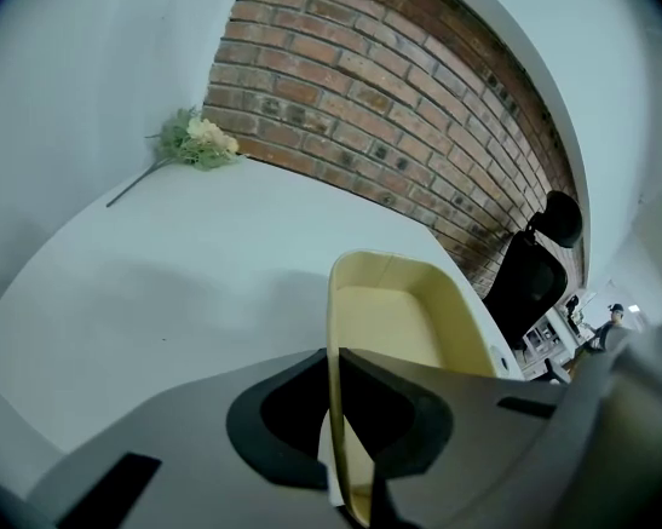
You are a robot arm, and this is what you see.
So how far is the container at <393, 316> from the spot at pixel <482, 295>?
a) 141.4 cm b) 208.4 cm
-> a
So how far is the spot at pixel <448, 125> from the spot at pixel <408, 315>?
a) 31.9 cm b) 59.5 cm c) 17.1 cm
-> b
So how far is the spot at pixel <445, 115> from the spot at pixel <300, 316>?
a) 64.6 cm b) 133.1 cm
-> a
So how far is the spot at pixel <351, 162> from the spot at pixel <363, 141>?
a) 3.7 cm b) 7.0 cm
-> b
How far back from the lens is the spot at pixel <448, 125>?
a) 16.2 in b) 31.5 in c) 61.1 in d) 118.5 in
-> a
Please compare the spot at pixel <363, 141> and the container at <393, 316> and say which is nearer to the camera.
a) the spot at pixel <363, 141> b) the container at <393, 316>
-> b
